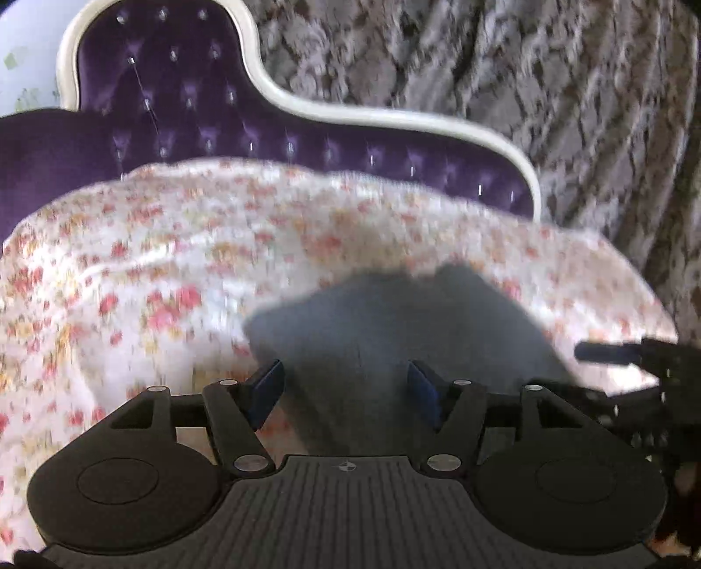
<question>Along the viewing direction, how far away is the spot at column 85, row 334, in cm? No need to be exact. Just the number.</question>
<answer>20</answer>
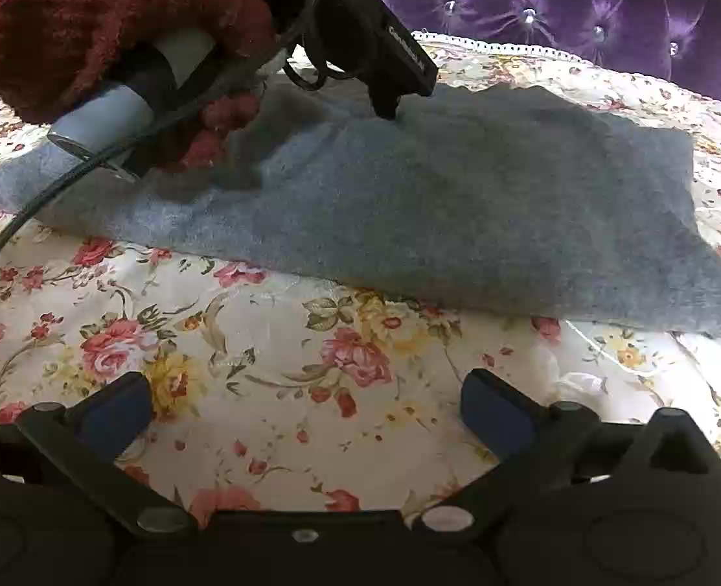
<question>Along the viewing direction, how far away is the spot at column 382, row 235, in cm? No need to be exact. Just the number.</question>
<answer>20</answer>
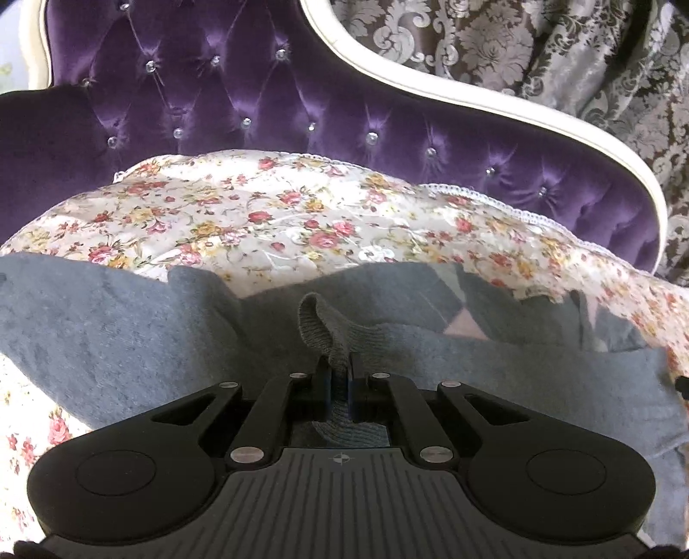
<question>Along the viewing direction, how far away is the spot at column 108, row 140, in cm? No need to be exact. Just the number.</question>
<answer>35</answer>
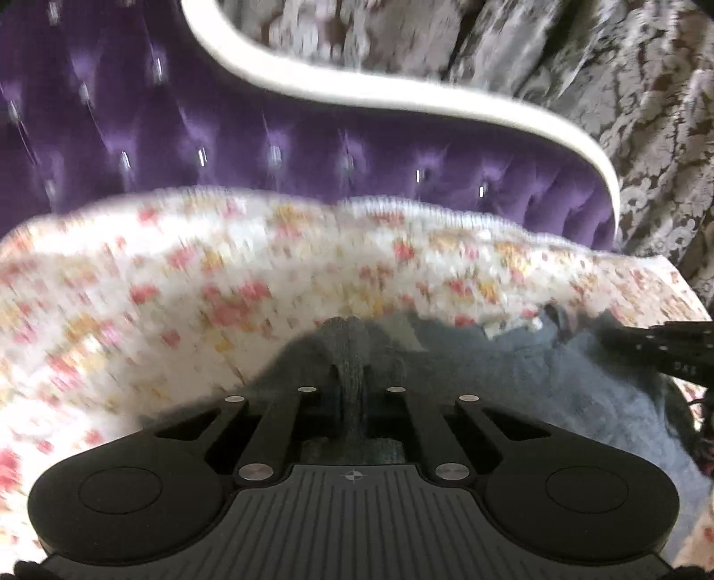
<question>Along the viewing direction, how far away is the spot at column 359, row 264, in cm? No need to be exact. Just the number.</question>
<answer>29</answer>
